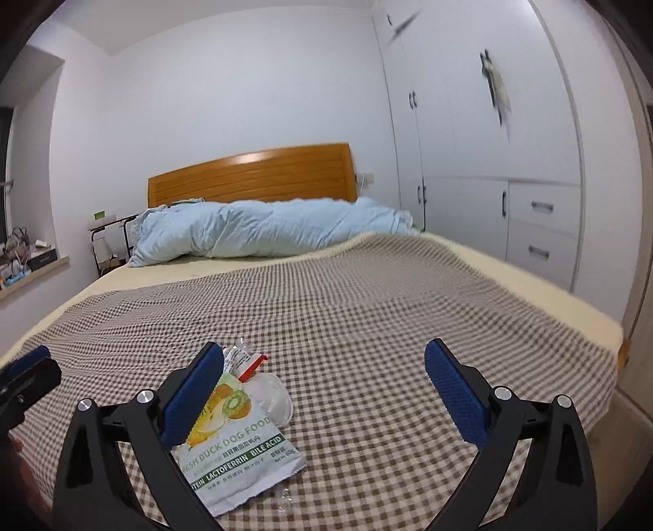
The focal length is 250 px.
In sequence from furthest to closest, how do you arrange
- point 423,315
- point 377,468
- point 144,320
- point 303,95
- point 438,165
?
point 303,95 > point 438,165 > point 144,320 > point 423,315 > point 377,468

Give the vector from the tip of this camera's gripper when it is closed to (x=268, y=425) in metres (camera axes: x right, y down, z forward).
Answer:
(-0.054, 0.111, 0.074)

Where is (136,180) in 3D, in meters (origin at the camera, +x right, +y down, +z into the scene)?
(-1.706, -0.816, 1.706)

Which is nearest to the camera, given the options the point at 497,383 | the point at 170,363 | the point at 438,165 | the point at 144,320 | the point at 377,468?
the point at 377,468

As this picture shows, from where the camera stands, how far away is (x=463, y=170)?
49.27 inches

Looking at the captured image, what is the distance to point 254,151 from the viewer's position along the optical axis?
186.6 cm

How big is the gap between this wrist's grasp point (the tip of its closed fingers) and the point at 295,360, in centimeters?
25.7

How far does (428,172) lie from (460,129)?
1.653ft

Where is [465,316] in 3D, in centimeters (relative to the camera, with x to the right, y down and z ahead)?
(26.0, 8.5, 40.8)

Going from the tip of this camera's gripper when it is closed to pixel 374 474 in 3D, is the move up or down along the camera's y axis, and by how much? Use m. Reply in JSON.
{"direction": "down", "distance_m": 0.153}

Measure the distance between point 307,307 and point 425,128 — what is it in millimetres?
1652

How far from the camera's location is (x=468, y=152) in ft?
3.775

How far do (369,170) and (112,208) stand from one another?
246.4 cm

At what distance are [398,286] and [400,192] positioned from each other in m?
1.814

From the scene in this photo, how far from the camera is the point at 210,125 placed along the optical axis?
1732 millimetres

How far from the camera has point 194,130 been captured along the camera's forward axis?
67.55 inches

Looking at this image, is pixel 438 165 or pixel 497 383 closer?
pixel 497 383

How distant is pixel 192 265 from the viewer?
1.021 m

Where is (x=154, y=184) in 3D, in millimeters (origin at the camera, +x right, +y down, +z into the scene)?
(-1461, -738, 1712)

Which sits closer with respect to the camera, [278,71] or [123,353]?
[123,353]

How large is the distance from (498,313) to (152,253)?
1.421 meters

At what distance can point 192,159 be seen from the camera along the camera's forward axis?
1.782 m

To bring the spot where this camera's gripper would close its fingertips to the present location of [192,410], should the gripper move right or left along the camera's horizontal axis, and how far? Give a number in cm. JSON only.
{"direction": "left", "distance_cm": 5.1}

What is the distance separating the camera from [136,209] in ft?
5.817

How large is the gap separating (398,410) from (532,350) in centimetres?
24.2

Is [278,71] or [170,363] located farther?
[278,71]

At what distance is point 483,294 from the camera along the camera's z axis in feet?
1.526
